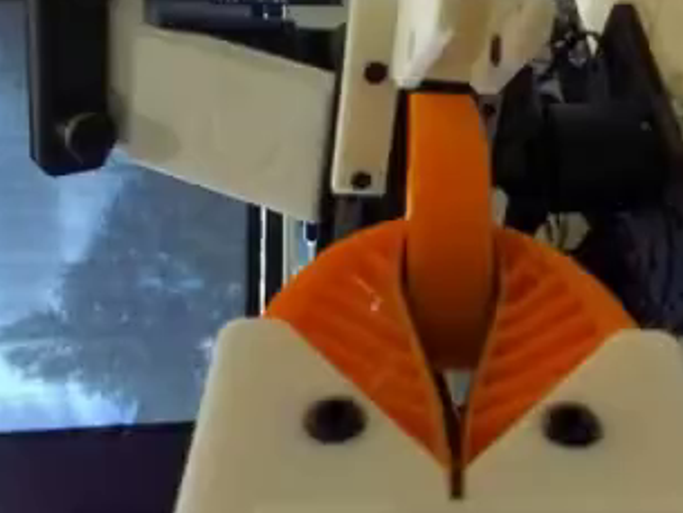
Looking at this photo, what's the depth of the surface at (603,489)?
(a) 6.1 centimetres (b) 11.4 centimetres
(b) 11.4 centimetres
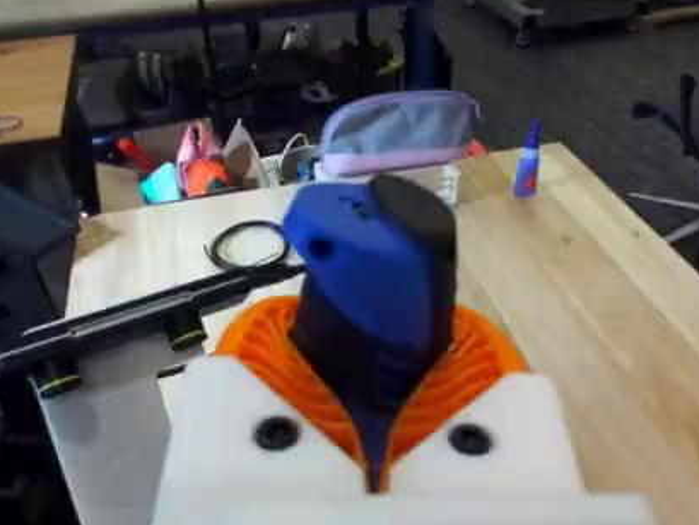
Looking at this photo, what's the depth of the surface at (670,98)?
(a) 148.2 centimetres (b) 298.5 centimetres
(b) 298.5 centimetres
